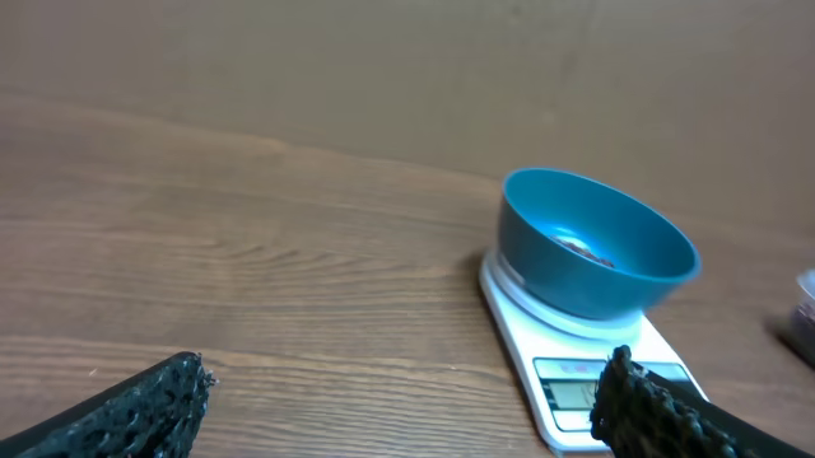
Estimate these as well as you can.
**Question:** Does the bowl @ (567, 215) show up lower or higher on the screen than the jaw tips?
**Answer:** Higher.

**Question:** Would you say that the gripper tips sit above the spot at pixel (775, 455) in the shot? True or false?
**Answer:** True.

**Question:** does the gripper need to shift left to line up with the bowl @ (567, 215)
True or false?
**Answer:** False.

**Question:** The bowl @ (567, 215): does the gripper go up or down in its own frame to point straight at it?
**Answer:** Down.

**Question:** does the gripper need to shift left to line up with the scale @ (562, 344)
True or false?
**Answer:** False.

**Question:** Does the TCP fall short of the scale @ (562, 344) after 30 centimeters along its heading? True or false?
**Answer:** False.

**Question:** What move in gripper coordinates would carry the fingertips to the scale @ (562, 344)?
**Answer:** Right 12.2 centimeters / down 15.3 centimeters / forward 18.4 centimeters.

